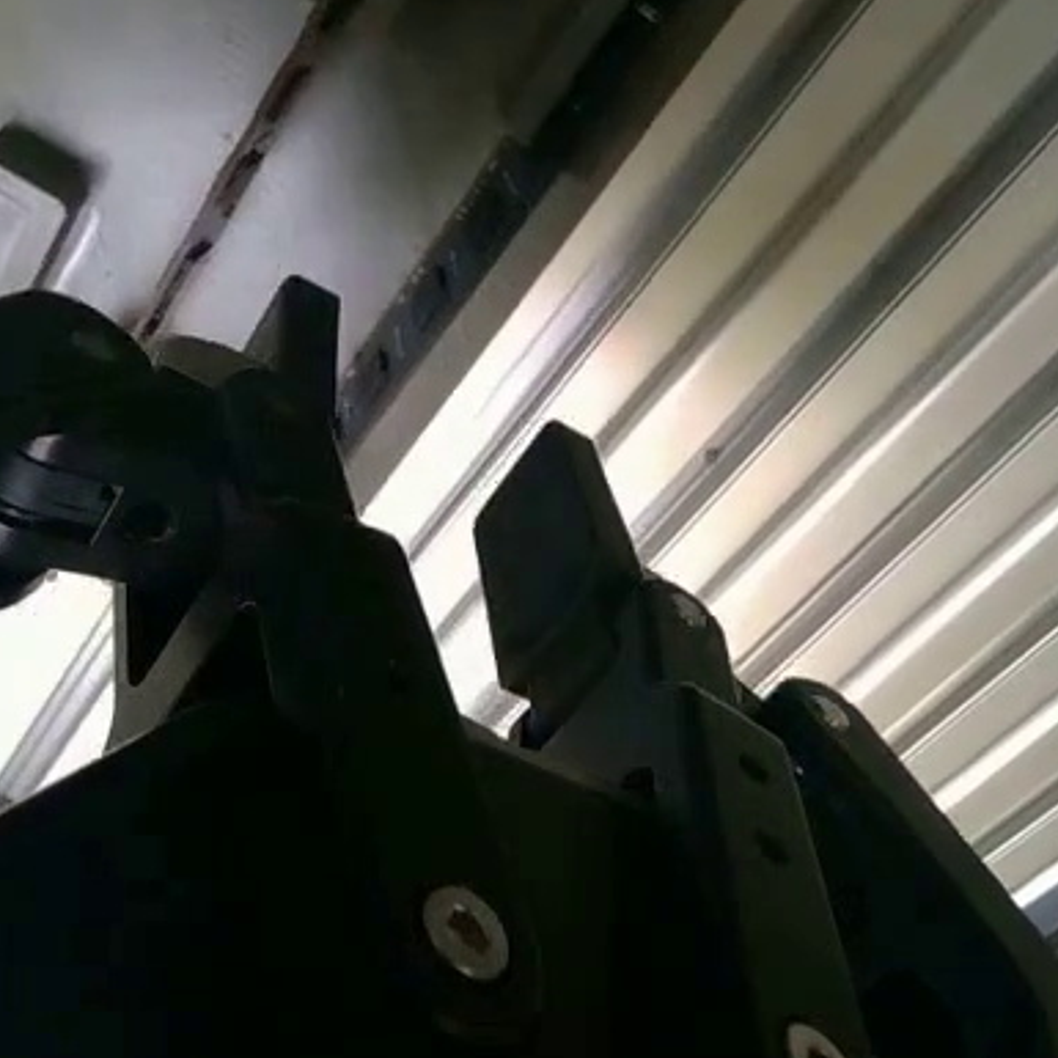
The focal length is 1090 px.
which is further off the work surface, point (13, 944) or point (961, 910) Point (13, 944)
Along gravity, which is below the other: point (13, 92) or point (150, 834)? Point (13, 92)
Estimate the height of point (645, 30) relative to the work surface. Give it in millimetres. Roughly 26 mm
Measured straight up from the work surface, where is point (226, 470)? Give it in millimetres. Roughly 91 mm
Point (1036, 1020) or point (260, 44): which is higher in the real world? Point (1036, 1020)
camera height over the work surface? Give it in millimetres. Roughly 183 mm
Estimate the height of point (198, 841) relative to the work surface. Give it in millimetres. Roughly 133 mm
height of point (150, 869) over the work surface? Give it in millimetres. Roughly 136 mm
